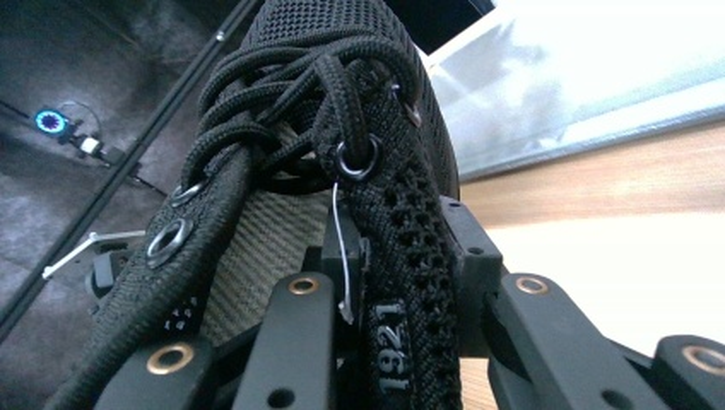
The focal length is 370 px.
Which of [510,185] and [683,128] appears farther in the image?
[510,185]

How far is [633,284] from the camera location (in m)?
0.180

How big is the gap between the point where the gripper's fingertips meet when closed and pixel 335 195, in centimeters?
3.3

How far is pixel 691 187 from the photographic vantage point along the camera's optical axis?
0.182 meters

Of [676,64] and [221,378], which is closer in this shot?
[221,378]

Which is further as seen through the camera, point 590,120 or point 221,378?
point 590,120

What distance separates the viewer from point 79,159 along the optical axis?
1131mm

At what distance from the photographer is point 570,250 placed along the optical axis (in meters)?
0.218

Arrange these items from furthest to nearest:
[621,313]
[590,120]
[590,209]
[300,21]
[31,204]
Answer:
[31,204] > [590,120] > [590,209] > [621,313] > [300,21]

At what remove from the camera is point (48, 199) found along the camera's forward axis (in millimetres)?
1078

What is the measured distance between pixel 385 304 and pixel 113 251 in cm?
34.1

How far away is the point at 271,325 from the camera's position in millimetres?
62

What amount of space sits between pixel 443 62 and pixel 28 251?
1210 millimetres

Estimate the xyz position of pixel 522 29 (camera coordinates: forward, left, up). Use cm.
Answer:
(40.1, -17.4, 19.0)

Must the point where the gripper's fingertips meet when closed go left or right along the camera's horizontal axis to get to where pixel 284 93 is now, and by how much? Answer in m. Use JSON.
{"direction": "left", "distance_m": 0.027}

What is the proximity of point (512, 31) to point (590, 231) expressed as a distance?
29.6 centimetres

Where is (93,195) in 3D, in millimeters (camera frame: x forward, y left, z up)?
(1137, 828, 28)

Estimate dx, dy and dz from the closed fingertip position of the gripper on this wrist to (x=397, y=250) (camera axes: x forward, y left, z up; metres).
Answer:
(-0.036, 0.002, -0.003)

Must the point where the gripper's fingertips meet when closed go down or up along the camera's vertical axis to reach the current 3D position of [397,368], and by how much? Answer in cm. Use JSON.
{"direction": "down", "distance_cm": 2.6}

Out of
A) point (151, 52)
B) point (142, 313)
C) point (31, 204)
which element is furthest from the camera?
point (151, 52)

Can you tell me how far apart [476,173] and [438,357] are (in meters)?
0.279

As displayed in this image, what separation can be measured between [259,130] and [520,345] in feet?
0.234

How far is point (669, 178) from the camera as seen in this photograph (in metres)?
0.193

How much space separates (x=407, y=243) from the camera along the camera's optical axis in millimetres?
77

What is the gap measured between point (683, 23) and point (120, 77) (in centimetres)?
142.4

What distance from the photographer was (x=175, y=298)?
67 mm

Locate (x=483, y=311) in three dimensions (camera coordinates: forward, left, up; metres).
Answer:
(0.079, -0.026, -0.023)
